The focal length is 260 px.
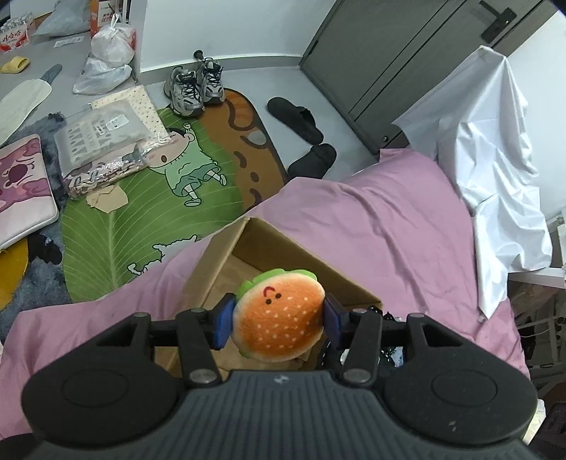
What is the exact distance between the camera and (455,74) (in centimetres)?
46.8

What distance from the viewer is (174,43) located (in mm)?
755

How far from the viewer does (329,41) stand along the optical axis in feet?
3.474

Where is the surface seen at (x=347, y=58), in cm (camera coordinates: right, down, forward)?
(32.5, -86.2, 104.2)

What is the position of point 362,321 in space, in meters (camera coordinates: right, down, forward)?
(0.030, 0.031, 0.091)

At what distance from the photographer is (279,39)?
1.021 m

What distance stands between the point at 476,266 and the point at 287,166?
27.76 inches

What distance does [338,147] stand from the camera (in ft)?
3.615

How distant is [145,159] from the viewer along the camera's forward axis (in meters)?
0.722

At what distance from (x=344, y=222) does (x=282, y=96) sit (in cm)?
98.6

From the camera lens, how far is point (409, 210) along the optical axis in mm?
421

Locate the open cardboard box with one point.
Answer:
(226, 262)

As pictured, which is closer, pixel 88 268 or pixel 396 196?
pixel 396 196

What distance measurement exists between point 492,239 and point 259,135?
85.9cm

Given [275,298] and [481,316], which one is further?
[481,316]

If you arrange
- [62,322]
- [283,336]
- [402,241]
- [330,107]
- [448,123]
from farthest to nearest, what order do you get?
[330,107], [448,123], [402,241], [62,322], [283,336]

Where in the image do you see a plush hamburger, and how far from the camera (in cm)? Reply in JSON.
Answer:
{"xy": [278, 318], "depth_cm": 12.1}

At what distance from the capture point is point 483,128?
0.477m

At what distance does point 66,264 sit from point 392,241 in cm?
76.3

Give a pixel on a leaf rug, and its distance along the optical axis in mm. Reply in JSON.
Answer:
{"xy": [142, 219], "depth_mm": 668}
